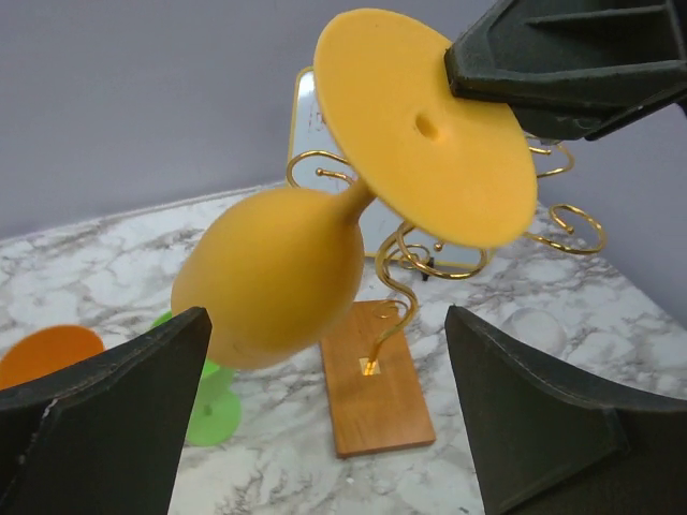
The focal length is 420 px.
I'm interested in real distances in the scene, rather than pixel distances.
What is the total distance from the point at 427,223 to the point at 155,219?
710 millimetres

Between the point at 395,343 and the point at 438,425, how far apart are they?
118 millimetres

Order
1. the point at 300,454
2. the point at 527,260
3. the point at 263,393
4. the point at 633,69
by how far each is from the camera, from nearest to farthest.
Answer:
the point at 633,69, the point at 300,454, the point at 263,393, the point at 527,260

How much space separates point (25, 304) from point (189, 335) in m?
0.60

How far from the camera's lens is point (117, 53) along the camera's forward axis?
549 mm

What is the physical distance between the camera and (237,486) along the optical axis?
456 millimetres

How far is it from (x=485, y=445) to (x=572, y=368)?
3.4cm

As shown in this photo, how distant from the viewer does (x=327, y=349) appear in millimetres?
564

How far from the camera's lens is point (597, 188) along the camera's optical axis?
0.81m

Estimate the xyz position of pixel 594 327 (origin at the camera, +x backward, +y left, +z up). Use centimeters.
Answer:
(-67.4, -39.9, -10.5)

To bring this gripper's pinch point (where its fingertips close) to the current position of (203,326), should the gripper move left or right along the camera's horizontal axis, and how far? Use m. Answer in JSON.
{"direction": "left", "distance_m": 0.042}

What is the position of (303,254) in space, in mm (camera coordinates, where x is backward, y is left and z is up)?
(-175, 18, 3)

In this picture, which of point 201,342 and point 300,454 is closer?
point 201,342

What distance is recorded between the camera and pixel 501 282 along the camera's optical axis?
717 millimetres

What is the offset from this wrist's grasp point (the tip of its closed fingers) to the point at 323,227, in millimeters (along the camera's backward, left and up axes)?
(-24, 3, 33)

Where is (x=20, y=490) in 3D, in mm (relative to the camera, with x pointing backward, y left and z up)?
(-65, 51, -35)

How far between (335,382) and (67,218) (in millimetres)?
519

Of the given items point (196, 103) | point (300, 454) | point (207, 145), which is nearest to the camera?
point (300, 454)

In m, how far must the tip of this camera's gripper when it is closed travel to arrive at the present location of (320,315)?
0.04

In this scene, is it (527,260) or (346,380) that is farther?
(527,260)

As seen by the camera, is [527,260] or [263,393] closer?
[263,393]

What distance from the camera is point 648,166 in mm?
719

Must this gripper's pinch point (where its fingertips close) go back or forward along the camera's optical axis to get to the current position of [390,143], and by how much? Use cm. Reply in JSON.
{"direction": "back", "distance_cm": 4.5}

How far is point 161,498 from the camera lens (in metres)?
0.11

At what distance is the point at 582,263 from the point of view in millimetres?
777

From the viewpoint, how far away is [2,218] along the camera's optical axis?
63.2 cm

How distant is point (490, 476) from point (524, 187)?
0.08 m
